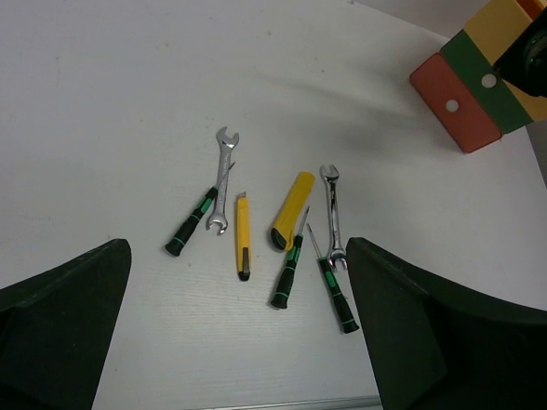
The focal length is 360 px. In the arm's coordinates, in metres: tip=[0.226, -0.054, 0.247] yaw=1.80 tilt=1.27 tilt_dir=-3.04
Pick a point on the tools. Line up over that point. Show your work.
Tools: pixel (295, 206)
Going straight down, the gripper lands at: (155, 304)
Gap right in the picture ≈ 0.164 m
Gap up in the picture ≈ 0.128 m
Picture right, in the arm's axes = (cos(yaw), sin(yaw)) = (cos(1.80), sin(1.80)) = (-0.227, 0.974)
Picture up, in the arm's axes = (-sin(yaw), cos(yaw)) = (-0.974, -0.227)
Move = gap right * picture right + gap up * picture up = 0.164 * (-0.227, 0.974) + 0.128 * (-0.974, -0.227) = (-0.162, 0.131) m
New position = tip + move = (0.226, -0.054) + (-0.162, 0.131) = (0.064, 0.077) m
Length of the move = sqrt((-0.162)^2 + 0.131^2) = 0.208 m
Lined up before the move (within 0.02 m)? 0.208 >= 0.02, so no
